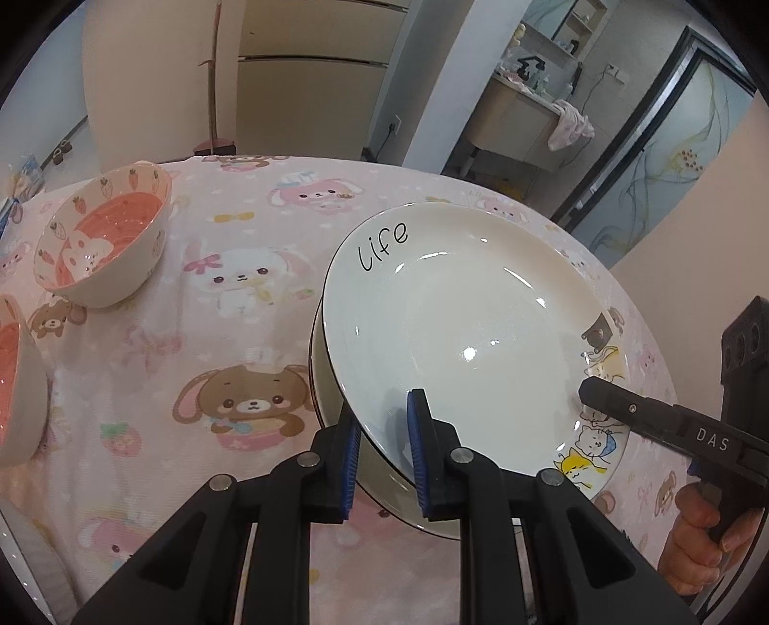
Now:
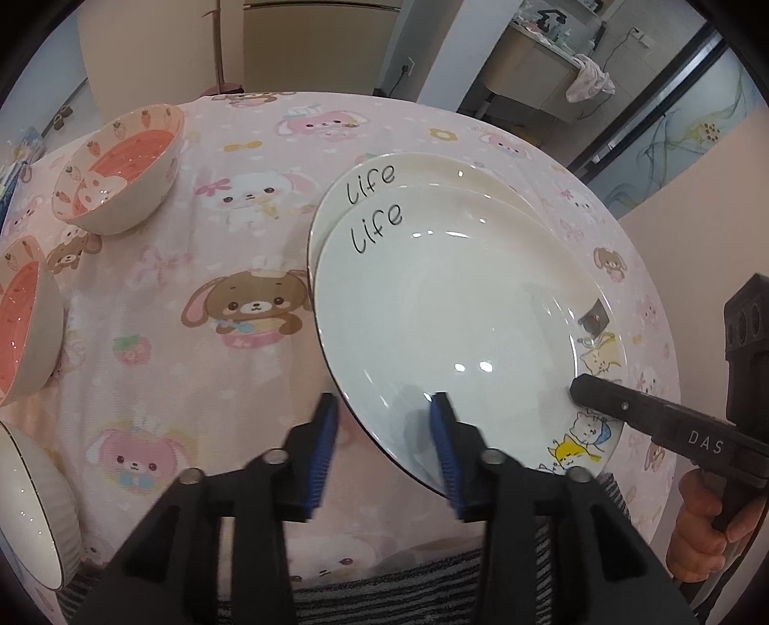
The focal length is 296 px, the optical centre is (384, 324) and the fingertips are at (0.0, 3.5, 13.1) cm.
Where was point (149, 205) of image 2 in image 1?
[136, 279]
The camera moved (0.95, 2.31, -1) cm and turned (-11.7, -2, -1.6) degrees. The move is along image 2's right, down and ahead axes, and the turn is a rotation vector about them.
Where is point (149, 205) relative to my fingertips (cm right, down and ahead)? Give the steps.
In image 1: (136, 279)
Lens distortion: too large to triangulate
Depth: about 14.8 cm
Right of the camera: about -16.7 cm
Down from the camera: about -8.5 cm
Offset = (right, down, depth) - fingertips = (-16.7, -8.5, 14.8) - (0.0, 3.5, 13.1) = (-16.7, -12.0, 1.7) cm
Between the fingers? no
